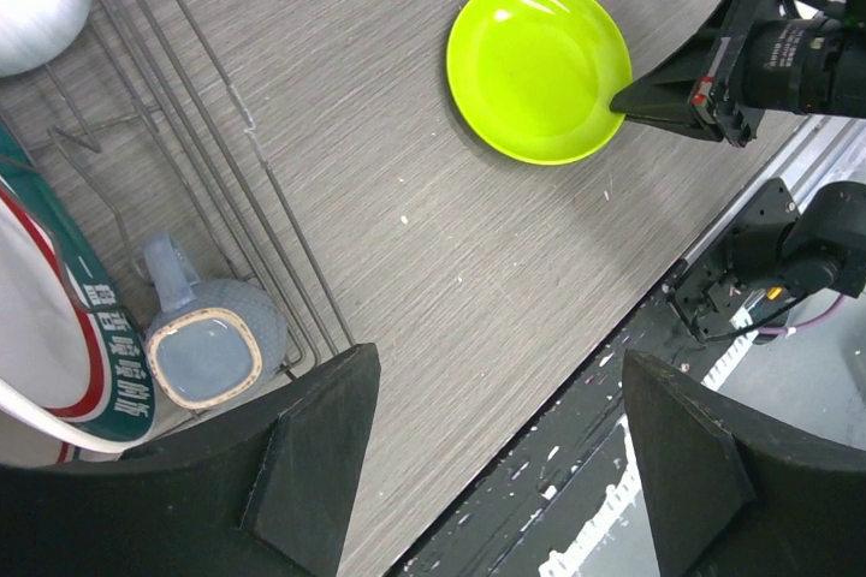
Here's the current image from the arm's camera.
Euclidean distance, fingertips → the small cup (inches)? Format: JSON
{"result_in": 6.0}
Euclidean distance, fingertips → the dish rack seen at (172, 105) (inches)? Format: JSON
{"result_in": 11.8}
